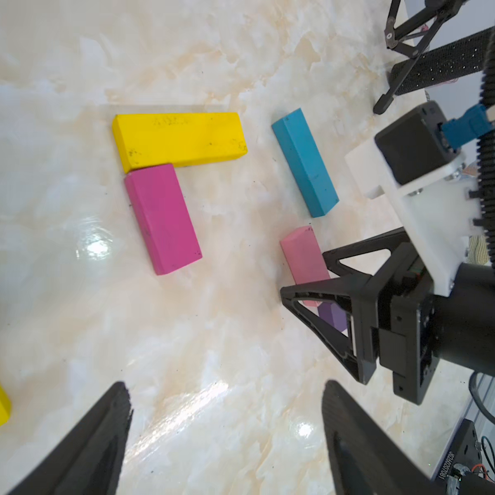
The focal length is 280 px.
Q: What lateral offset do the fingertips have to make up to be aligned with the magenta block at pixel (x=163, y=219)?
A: 1.5 inches to the left
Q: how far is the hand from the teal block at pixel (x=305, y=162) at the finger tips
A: Roughly 7.8 inches
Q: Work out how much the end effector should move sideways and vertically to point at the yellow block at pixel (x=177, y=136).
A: 1.2 inches to the left; 2.5 inches up
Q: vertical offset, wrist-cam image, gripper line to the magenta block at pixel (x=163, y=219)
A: 0.9 inches up
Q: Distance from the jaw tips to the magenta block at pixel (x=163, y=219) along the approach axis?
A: Roughly 3.6 inches
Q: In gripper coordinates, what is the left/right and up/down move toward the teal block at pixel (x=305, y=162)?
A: 2.7 inches to the right; 1.4 inches up
